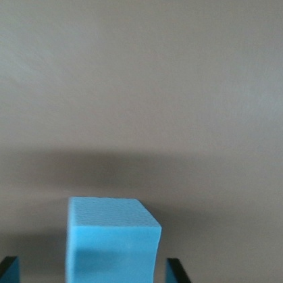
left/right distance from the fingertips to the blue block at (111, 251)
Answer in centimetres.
Right by 1.2 cm.
